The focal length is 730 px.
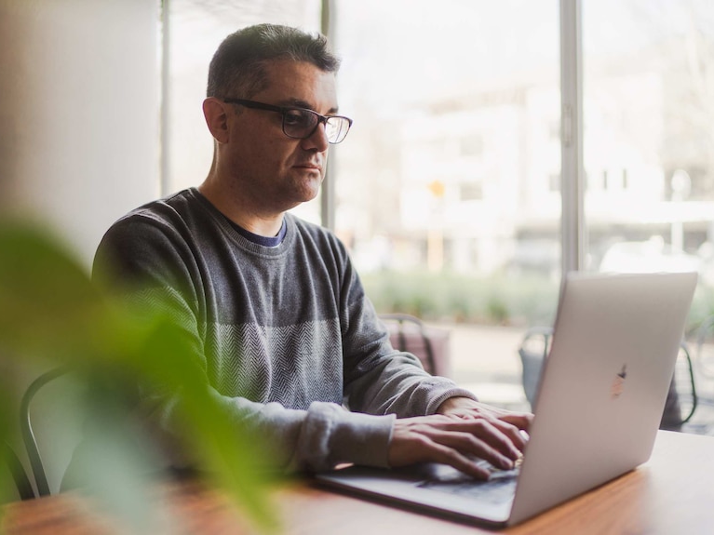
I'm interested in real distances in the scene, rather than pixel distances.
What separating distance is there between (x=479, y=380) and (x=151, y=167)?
1.68 metres

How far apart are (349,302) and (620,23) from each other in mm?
1611

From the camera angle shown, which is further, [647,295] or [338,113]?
[338,113]

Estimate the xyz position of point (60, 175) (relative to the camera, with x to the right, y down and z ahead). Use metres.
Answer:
(-0.75, -0.23, 1.83)

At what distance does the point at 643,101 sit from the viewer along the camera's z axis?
2.58m

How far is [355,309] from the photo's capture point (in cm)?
166

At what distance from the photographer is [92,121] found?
6.35 feet

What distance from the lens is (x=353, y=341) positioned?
1616 millimetres

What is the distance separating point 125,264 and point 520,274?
201cm

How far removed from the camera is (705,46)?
2461 mm

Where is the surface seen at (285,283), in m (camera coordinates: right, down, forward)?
(-0.16, 0.03, 1.57)

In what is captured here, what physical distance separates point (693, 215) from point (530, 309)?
2.37 ft

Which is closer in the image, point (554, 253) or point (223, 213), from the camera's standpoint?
point (223, 213)

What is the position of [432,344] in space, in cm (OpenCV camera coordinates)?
(30, 30, 285)

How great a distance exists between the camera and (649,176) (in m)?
2.58

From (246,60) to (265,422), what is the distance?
889 millimetres

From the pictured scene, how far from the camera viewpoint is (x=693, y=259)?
8.21 feet

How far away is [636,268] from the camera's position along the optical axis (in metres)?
2.60

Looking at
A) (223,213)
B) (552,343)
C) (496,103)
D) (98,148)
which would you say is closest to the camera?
(552,343)

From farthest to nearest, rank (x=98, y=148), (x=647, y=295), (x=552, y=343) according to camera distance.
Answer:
(x=98, y=148) → (x=647, y=295) → (x=552, y=343)

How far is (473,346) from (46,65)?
203cm

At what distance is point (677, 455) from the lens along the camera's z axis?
1159 millimetres

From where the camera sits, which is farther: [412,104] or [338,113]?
[412,104]
